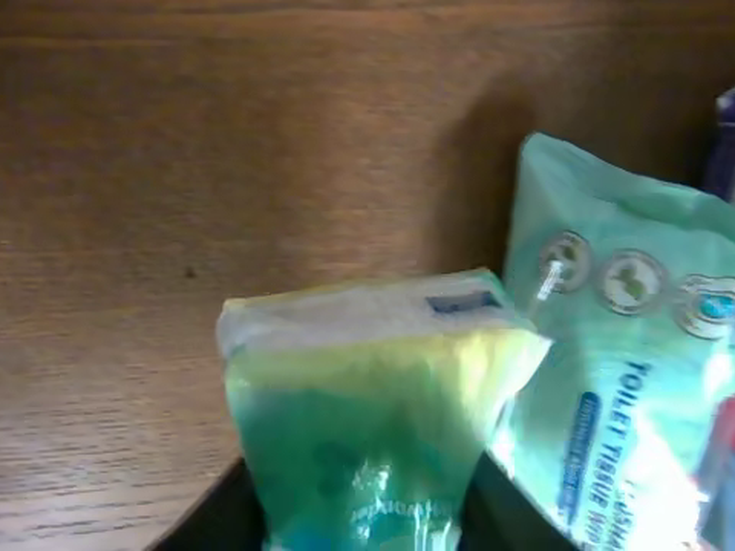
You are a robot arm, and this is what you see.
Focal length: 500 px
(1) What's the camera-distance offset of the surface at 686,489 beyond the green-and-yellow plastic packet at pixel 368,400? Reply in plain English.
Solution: Something like 4.2 centimetres.
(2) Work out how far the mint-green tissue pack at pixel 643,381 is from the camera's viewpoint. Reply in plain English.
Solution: That's 10.5 centimetres.
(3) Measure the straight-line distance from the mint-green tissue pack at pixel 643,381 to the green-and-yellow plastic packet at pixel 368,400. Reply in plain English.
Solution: 7.1 centimetres
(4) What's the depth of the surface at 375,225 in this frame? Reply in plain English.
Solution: Somewhere near 14.2 centimetres.
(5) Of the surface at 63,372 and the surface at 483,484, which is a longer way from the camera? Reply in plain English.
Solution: Farther: the surface at 63,372
